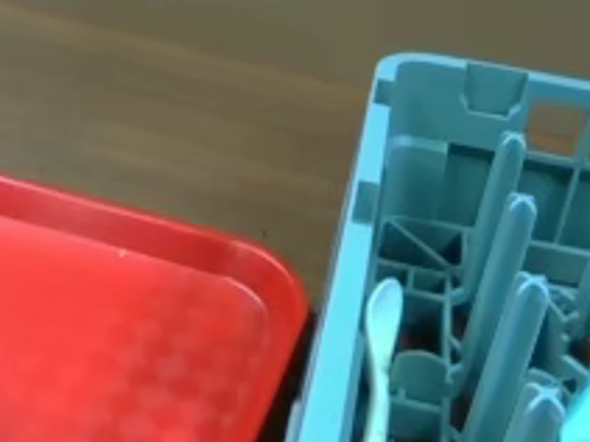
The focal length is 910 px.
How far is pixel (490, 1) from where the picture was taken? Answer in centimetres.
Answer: Roughly 58.3 centimetres.
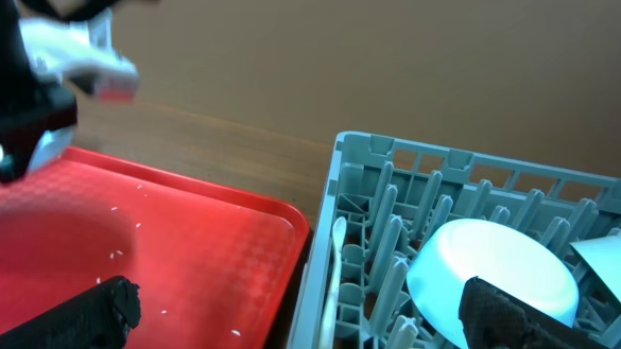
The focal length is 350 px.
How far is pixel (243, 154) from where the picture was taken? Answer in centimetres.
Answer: Roughly 55.5 centimetres.
